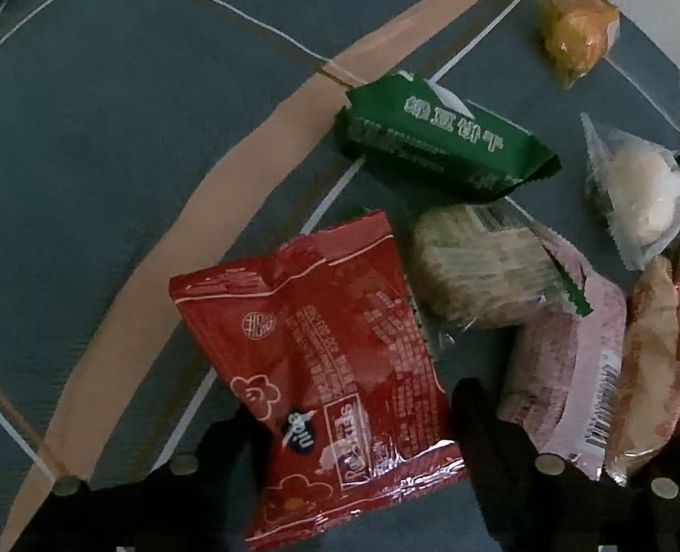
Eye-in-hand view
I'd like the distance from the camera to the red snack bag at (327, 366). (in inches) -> The camera is 3.8 in from the red snack bag at (327, 366).
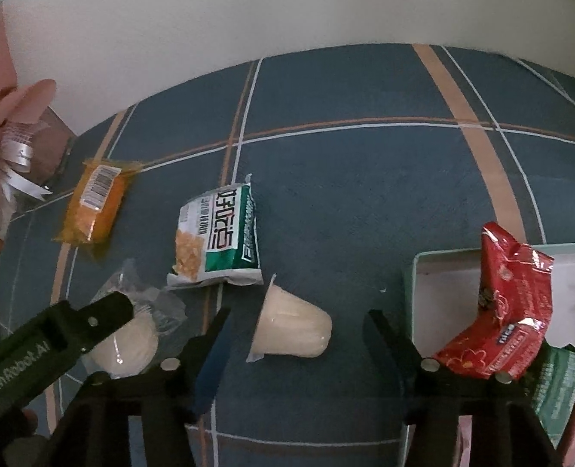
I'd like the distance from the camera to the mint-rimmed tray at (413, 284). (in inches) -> The camera is 4.4 in from the mint-rimmed tray at (413, 284).
